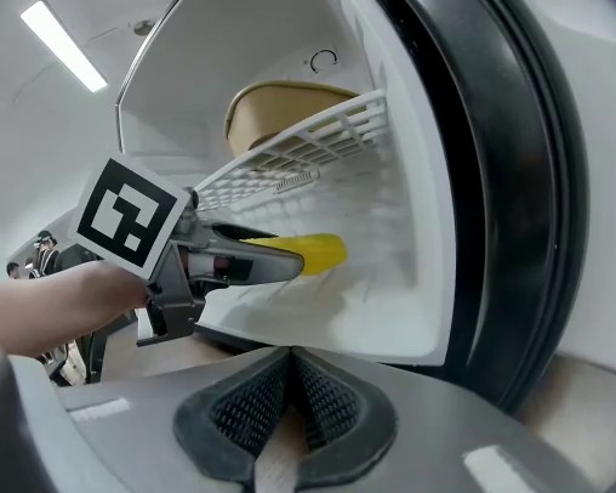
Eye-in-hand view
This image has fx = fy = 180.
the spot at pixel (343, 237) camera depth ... 31.9 cm
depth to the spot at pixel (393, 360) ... 11.9 cm
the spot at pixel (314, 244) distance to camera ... 20.4 cm
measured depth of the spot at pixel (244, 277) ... 14.6 cm
